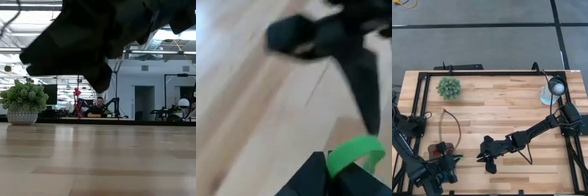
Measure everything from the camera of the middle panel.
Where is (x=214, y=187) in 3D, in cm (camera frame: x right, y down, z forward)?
(-8.3, 9.4, 28.4)

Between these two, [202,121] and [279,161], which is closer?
[279,161]

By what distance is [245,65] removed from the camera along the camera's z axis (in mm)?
410

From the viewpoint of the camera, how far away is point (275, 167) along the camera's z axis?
0.282 meters

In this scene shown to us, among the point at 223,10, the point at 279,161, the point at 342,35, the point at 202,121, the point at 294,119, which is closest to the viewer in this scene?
the point at 342,35

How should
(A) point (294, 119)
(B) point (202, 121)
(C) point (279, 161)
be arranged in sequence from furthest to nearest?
(B) point (202, 121) → (A) point (294, 119) → (C) point (279, 161)

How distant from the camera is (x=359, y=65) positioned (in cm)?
19.6

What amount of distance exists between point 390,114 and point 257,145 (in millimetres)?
151

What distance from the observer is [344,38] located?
188mm

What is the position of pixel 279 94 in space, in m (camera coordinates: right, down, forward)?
(-0.018, -0.004, 0.352)

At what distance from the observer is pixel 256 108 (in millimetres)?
345

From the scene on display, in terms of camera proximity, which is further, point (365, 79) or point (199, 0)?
point (199, 0)

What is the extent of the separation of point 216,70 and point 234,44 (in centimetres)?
6.0

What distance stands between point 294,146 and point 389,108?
113mm

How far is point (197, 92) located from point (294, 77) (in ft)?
0.466

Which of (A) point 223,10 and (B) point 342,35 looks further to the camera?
(A) point 223,10

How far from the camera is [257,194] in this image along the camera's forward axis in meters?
0.266

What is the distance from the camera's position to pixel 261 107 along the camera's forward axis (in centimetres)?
34.5

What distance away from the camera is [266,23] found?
0.473m

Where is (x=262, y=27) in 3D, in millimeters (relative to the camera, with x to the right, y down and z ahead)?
(-53, -118, 468)

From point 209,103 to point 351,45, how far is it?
0.243m

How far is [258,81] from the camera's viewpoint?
378mm
